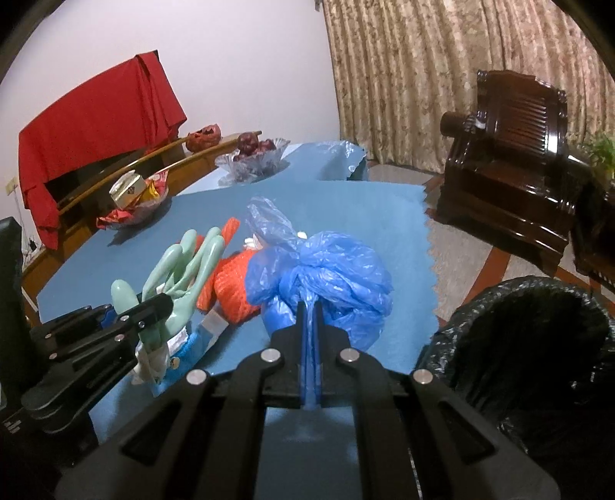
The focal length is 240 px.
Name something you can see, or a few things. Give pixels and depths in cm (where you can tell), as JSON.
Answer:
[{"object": "black-lined trash bin", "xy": [538, 335]}, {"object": "crumpled blue plastic bag", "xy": [327, 277], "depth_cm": 12.6}]

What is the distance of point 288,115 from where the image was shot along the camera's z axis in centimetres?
194.6

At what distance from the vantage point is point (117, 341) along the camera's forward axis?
0.09 metres

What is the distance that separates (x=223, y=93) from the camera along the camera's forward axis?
4.823ft

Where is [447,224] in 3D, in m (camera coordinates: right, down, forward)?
(0.790, -0.155, 1.179)

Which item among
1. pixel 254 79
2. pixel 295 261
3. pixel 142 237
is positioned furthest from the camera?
pixel 254 79

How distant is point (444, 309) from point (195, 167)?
1506 mm

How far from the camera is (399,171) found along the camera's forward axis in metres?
1.95

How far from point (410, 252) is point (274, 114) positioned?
6.599 feet

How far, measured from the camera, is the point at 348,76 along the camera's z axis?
1920mm

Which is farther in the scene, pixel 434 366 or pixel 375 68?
pixel 375 68

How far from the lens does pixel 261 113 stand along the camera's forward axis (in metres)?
1.77

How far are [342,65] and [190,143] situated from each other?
177.3cm

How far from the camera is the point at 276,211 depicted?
16.7cm

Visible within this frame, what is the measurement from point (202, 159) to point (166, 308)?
55.17 inches

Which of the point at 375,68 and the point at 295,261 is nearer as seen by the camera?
the point at 295,261

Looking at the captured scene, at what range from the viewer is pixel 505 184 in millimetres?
782

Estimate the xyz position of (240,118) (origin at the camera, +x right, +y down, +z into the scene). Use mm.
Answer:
(-569, -1101, 1661)
